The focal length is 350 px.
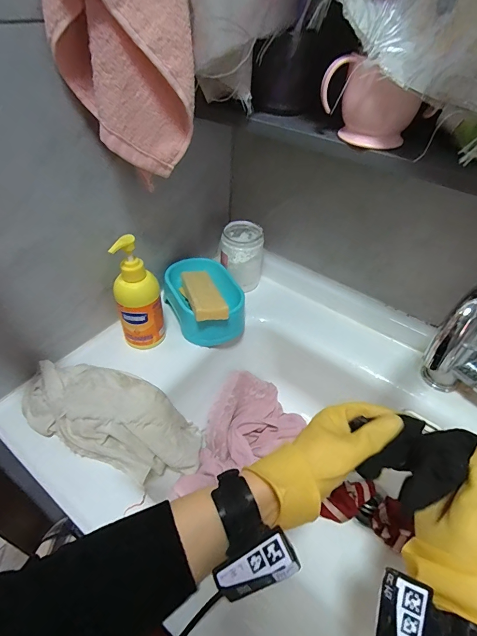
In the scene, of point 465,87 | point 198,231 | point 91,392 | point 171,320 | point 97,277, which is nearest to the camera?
point 465,87

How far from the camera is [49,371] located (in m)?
0.43

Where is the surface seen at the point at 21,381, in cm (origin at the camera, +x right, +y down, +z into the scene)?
(-29.0, 8.5, 46.5)

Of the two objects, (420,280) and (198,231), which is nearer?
(420,280)

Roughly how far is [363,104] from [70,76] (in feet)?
0.92

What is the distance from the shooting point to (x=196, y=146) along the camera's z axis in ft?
1.65

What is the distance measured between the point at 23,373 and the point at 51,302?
0.10 metres

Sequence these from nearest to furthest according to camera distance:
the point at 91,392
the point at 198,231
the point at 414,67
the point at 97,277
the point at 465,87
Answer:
1. the point at 465,87
2. the point at 414,67
3. the point at 91,392
4. the point at 97,277
5. the point at 198,231

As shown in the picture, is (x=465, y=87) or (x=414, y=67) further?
(x=414, y=67)

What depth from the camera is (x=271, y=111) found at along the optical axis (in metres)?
0.42

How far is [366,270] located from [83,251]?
43.6 cm

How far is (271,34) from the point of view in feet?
1.16

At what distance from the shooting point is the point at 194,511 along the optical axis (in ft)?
1.03

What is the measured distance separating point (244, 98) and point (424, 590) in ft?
1.64

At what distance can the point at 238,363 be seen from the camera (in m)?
0.60

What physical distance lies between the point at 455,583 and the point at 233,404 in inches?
13.02

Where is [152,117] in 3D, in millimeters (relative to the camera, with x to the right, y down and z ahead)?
(-91, -212, 367)

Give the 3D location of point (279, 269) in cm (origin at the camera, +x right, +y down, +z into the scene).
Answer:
(7.4, -8.7, 62.8)

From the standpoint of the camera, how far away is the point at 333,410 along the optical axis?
1.238 feet

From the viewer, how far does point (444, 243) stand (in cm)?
51.1

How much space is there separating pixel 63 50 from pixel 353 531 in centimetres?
64.6

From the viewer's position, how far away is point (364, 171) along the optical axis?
52.4 centimetres

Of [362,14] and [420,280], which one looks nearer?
[362,14]
